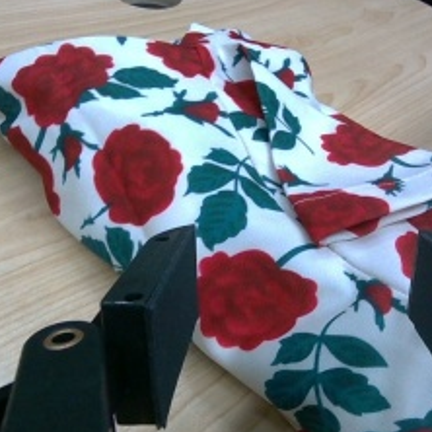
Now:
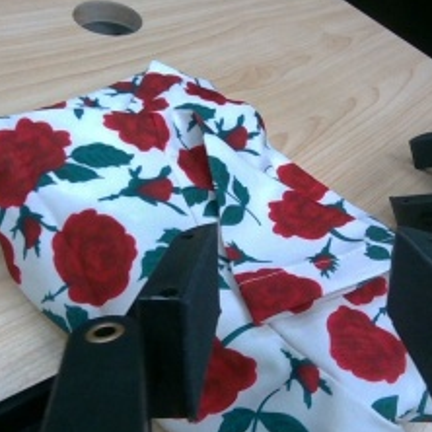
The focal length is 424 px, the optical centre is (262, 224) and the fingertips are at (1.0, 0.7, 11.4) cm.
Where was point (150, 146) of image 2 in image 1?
[195, 74]
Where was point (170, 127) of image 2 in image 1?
[215, 59]
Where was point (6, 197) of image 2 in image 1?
[47, 115]
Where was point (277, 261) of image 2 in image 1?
[335, 184]
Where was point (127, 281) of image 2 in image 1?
[172, 196]
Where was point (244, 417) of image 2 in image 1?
[305, 342]
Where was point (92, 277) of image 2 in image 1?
[134, 195]
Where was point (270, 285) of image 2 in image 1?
[329, 204]
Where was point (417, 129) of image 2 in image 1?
out of view
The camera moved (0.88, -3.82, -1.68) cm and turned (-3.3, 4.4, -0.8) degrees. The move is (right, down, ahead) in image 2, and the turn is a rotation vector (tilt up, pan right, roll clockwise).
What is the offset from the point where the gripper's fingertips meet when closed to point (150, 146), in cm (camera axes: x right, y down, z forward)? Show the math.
In image 1: (195, 74)
Lens distortion: small
With the camera's turn undone = (195, 74) rotated by (3.3, -4.4, 0.8) degrees = (162, 42)
Parallax in y = 42 - 146 = -104 px
Pixels from centre = 42 - 224 = -182 px
Depth = (focal length · move down - pixels from centre · move ahead) / parallax = (424 · (-3.82) - (-182) · (-1.68)) / (-104) = (-1619.68 - 305.76) / (-104) = -1925.44 / (-104) = 18.5 cm
Right of the camera = (x - centre x) · depth / focal length = (150 - 262) · 18.5 / 424 = -4.9 cm
Down from the camera = (y - centre y) · depth / focal length = (146 - 224) · 18.5 / 424 = -3.4 cm
From the fingertips = (right, down, depth) - fingertips = (-4.9, -3.4, 18.5) - (1.0, 0.7, 11.4) = (-5.9, -4.1, 7.1) cm
Would the fingertips close on that exact spot? no
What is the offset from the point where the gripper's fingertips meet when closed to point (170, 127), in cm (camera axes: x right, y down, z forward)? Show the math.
In image 1: (215, 59)
Lens distortion: small
With the camera's turn undone = (215, 59) rotated by (3.3, -4.4, 0.8) degrees = (183, 27)
Parallax in y = 27 - 127 = -100 px
Pixels from centre = 27 - 224 = -197 px
Depth = (focal length · move down - pixels from centre · move ahead) / parallax = (424 · (-3.82) - (-197) · (-1.68)) / (-100) = (-1619.68 - 330.96) / (-100) = -1950.64 / (-100) = 19.5 cm
Right of the camera = (x - centre x) · depth / focal length = (170 - 262) · 19.5 / 424 = -4.2 cm
Down from the camera = (y - centre y) · depth / focal length = (127 - 224) · 19.5 / 424 = -4.5 cm
From the fingertips = (right, down, depth) - fingertips = (-4.2, -4.5, 19.5) - (1.0, 0.7, 11.4) = (-5.2, -5.2, 8.1) cm
Would the fingertips close on that exact spot? no
